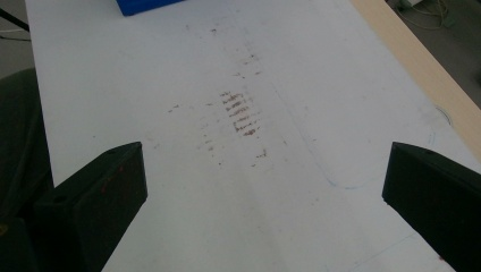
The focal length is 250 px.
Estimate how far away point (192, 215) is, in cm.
27.9
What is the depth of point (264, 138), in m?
0.32
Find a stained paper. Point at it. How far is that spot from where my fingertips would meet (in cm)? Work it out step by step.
Where the fingertips would meet: at (259, 150), depth ≈ 11.2 cm
Stained paper: at (238, 187), depth ≈ 29.4 cm
Ahead = object depth - fingertip depth = 29.4 - 11.2 = 18.2 cm
Right of the fingertips ≈ -1.0 cm
Down from the fingertips ≈ 5.5 cm
Total distance = √(ahead² + right² + down²) = √(18.2² + (-1.0)² + 5.5²) = 19.0 cm
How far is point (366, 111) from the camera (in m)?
0.34
